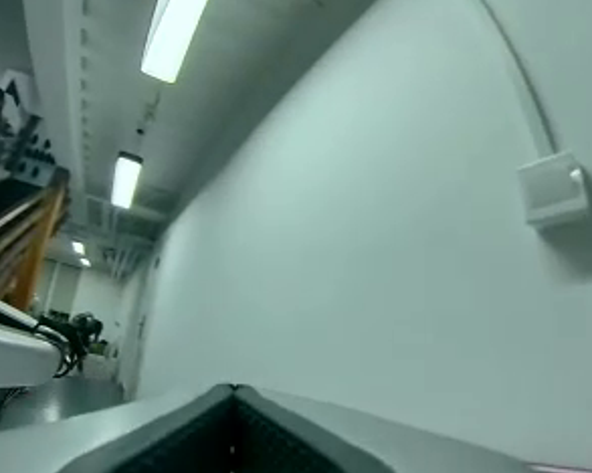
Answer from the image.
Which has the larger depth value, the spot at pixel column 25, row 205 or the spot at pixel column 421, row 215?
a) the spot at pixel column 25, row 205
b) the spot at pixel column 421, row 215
a)
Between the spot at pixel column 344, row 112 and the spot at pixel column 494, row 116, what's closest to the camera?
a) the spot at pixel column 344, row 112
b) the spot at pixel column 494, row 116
b)
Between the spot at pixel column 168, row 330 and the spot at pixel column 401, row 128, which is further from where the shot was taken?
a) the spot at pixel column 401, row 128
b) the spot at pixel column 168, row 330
b)
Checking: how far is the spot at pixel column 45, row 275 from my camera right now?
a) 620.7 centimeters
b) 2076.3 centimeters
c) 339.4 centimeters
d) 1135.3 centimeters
c)
